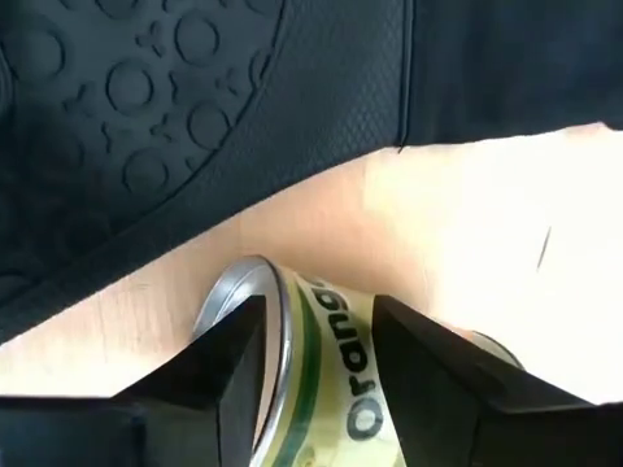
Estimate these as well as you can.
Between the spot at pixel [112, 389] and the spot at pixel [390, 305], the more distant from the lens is the spot at pixel [112, 389].
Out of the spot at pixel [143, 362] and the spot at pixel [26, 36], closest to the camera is the spot at pixel [26, 36].
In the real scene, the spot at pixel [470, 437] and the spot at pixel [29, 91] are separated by 4.0 inches, point to point.
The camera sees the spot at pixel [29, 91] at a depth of 3.2 inches.
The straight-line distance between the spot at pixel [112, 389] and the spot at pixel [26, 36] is 4.5 inches.
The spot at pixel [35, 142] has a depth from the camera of 3.3 inches.
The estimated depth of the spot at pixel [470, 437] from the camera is 2.5 inches.
